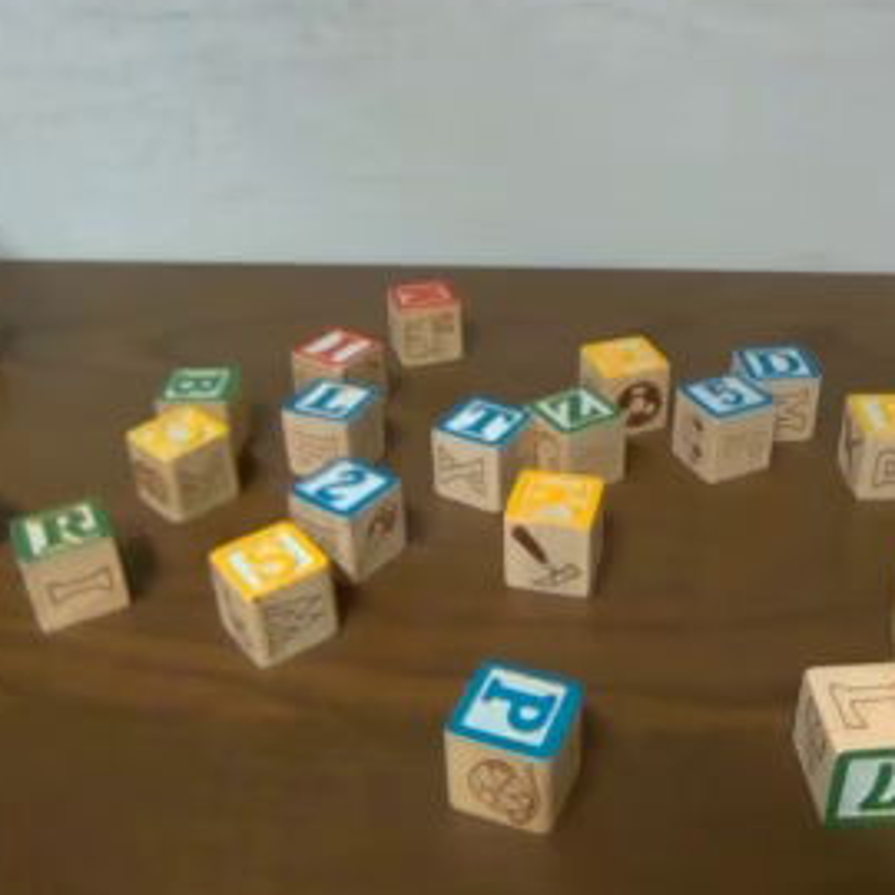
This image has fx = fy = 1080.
Which side of the block near (873, 744), right or left, should a spoon go if it must sit between the block near (873, 744) and the yellow-topped cube near (555, 508) in the picture?
Answer:
left
In this photo, which edge of the yellow-faced cube near (276, 591) faces toward the block near (873, 744): right or left?
Answer:
right
If this camera image were flipped horizontally twice, which side of the yellow-topped cube near (555, 508) would the yellow-faced cube near (276, 591) be on: left or right?
Answer:
left
